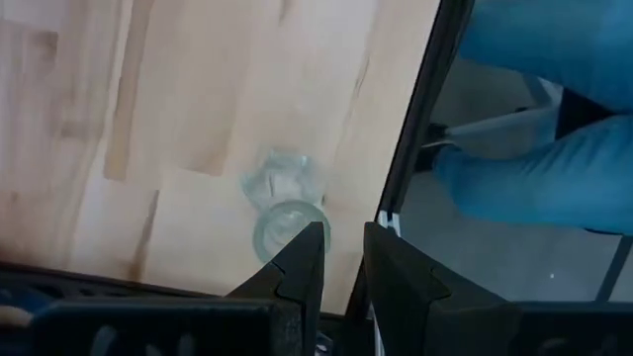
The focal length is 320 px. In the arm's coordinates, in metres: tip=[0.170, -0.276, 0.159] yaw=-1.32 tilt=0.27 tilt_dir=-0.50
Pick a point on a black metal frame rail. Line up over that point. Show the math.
Black metal frame rail: pixel (416, 129)
Going straight down, the gripper lands at: (294, 172)
Gap right in the picture ~ 0.111 m
Gap up in the picture ~ 0.037 m
Picture right, in the arm's axes = (cos(yaw), sin(yaw)) = (cos(-1.32), sin(-1.32)) = (0.248, -0.969)
Picture up, in the arm's axes = (-sin(yaw), cos(yaw)) = (0.969, 0.248)
Move = gap right * picture right + gap up * picture up = 0.111 * (0.248, -0.969) + 0.037 * (0.969, 0.248) = (0.063, -0.098) m
Goal = tip + move = (0.170, -0.276) + (0.063, -0.098) = (0.233, -0.374) m
Length of the move = sqrt(0.063**2 + (-0.098)**2) = 0.117 m
Lined up to begin with (within 0.02 m)? 0.117 >= 0.02, so no
